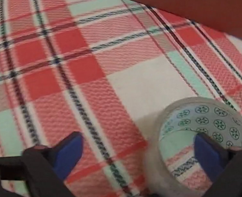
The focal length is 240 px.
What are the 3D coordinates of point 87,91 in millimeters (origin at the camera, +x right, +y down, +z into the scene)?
(-31, -6, 226)

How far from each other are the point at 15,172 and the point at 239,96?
242 mm

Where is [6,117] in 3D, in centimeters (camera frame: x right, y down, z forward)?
(-10.1, 1.8, 19.6)

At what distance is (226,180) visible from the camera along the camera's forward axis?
0.073m

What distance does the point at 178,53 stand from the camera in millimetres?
275

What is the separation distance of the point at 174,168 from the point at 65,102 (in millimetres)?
111

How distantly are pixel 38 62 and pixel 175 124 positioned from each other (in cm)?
14.8

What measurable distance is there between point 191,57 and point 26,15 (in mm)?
210

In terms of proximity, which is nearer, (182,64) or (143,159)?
(143,159)

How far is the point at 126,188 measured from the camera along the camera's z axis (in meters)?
0.177

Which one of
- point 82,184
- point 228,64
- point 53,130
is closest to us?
point 82,184

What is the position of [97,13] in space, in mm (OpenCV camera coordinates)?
(-31, -106, 293)

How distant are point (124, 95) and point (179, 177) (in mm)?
91

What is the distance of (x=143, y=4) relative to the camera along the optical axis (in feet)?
1.050

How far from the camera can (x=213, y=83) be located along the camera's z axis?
256 millimetres

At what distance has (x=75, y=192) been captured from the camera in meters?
0.168

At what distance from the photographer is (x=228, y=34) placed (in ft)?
1.040

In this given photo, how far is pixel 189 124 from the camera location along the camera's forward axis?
8.16 inches

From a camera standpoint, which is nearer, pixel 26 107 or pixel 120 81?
pixel 26 107

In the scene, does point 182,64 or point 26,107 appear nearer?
point 26,107

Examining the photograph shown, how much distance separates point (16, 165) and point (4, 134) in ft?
0.372

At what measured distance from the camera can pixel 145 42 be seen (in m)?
0.275

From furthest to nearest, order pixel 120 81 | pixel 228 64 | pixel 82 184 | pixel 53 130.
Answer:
pixel 228 64, pixel 120 81, pixel 53 130, pixel 82 184
